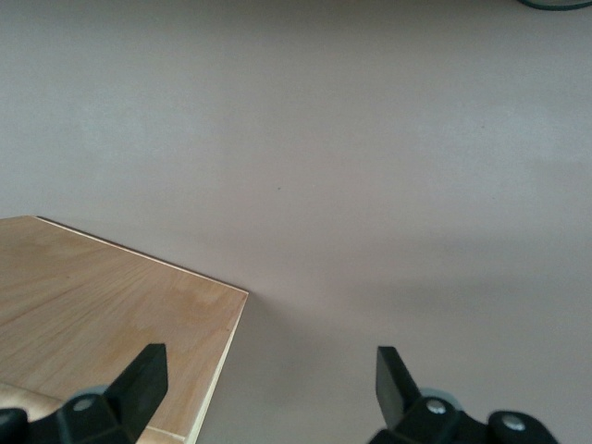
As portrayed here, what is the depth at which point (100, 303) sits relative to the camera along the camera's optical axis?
41.1cm

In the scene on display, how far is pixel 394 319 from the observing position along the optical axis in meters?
0.595

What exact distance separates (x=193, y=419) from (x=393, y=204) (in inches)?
15.39

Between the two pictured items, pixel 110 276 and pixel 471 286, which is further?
pixel 471 286

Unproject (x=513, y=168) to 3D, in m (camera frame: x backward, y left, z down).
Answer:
(-0.547, -0.314, -0.075)

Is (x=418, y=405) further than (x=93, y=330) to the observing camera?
No

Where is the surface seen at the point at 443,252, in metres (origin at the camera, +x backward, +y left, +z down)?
(-0.572, -0.221, 0.053)

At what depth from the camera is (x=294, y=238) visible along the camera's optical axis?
0.574 meters

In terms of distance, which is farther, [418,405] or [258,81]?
[258,81]

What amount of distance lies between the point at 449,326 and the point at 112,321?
490mm

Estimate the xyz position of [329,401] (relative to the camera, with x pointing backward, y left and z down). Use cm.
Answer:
(-62.9, -4.8, 31.2)

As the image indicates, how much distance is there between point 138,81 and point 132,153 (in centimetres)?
10.3

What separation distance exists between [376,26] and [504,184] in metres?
0.296

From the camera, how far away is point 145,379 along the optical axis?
0.115 metres

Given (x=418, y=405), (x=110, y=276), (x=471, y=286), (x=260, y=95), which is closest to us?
(x=418, y=405)

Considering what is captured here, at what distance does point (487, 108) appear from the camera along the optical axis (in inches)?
20.93

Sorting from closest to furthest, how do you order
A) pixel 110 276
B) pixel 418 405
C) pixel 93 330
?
pixel 418 405
pixel 93 330
pixel 110 276

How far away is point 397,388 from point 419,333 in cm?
53.4

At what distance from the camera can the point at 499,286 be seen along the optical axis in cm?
58.3

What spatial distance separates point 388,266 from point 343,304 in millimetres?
95

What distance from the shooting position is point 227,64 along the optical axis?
0.522 m

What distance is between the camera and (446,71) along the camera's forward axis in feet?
1.706

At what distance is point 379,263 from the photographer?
0.578 metres
